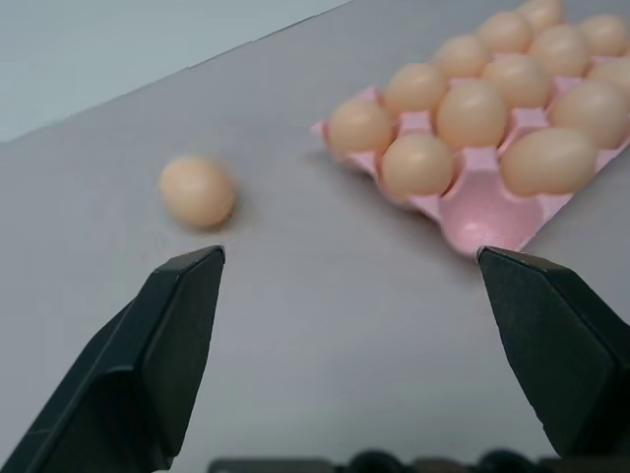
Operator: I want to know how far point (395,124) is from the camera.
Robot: Estimated at 9.0 in.
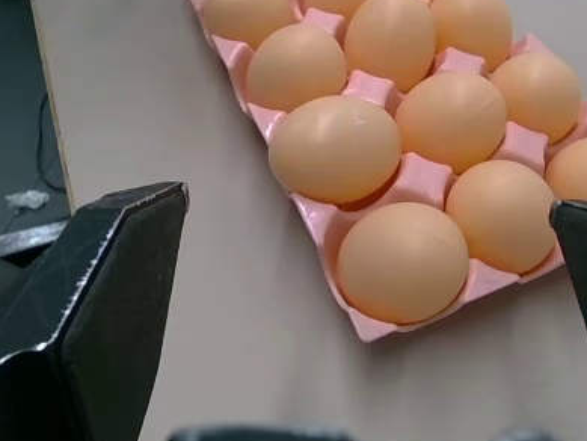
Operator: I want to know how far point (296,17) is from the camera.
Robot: Estimated at 11.1 in.
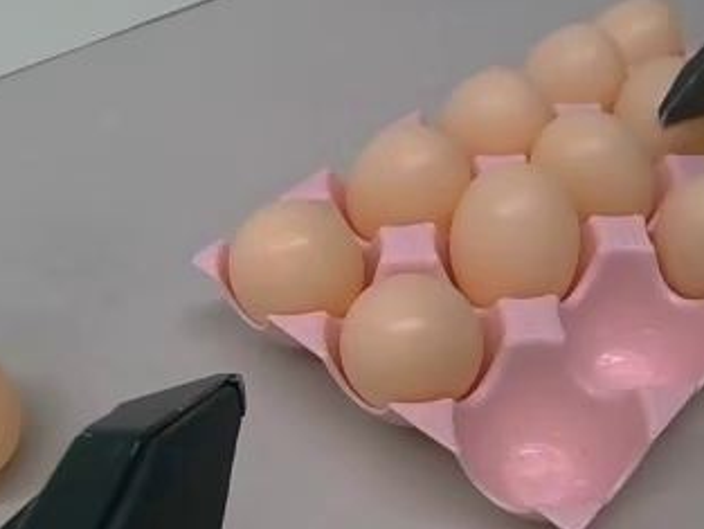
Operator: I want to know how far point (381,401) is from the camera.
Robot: Estimated at 8.7 in.
